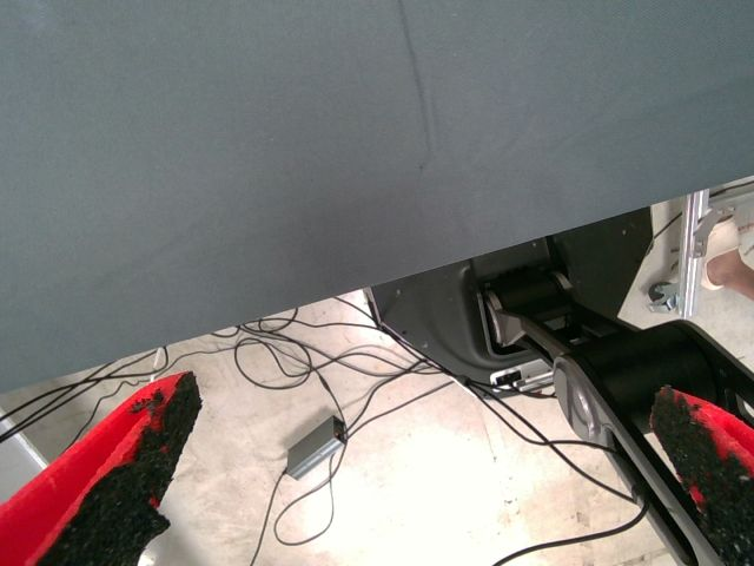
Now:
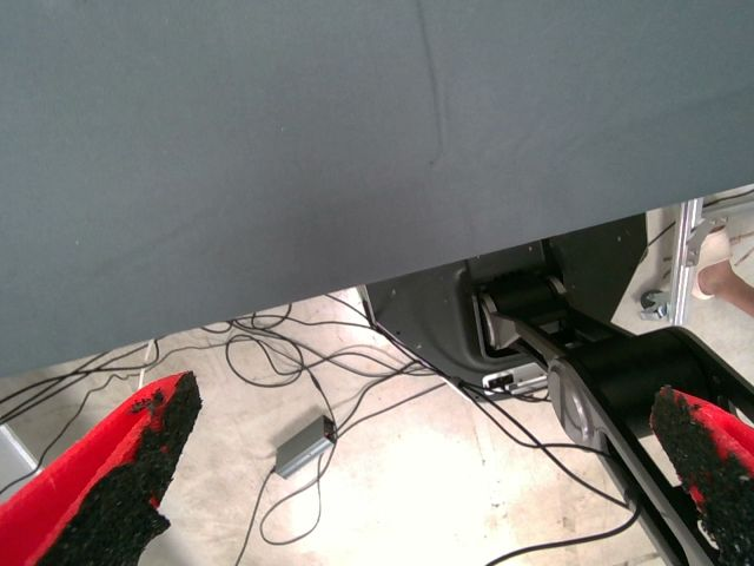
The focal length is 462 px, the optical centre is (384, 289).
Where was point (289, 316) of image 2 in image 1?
[295, 319]
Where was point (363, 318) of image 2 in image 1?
[369, 319]
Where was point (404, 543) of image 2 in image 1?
[418, 541]
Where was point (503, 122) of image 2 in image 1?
[492, 124]
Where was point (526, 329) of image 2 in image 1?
[531, 326]
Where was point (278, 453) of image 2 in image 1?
[289, 454]
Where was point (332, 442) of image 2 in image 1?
[343, 443]
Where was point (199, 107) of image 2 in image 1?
[189, 122]
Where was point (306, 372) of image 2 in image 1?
[315, 373]
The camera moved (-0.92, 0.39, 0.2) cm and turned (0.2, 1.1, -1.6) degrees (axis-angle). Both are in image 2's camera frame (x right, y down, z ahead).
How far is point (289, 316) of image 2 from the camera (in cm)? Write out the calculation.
Same point in image 1: (295, 319)
Lens distortion: small
Corrected for the turn = (295, 319) rotated by (-0.2, -1.1, 1.6) degrees = (285, 318)
Parallax in x = 285 − 289 = -4 px, too small to triangulate
Depth by eye ≈ 115.0 cm
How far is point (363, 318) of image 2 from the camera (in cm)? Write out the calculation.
Same point in image 1: (369, 319)
Lens distortion: small
Corrected for the turn = (369, 319) rotated by (-0.2, -1.1, 1.6) degrees = (359, 320)
Parallax in x = 359 − 363 = -4 px, too small to triangulate
Depth by eye ≈ 118.1 cm
